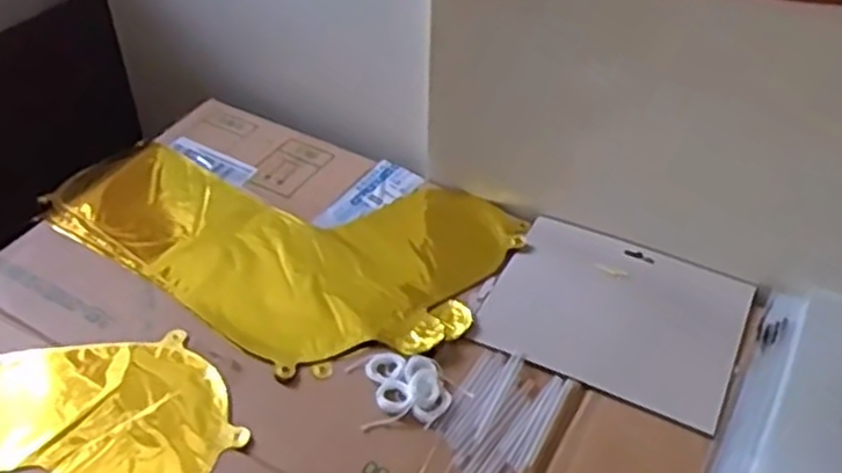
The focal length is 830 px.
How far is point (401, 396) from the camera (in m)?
0.59
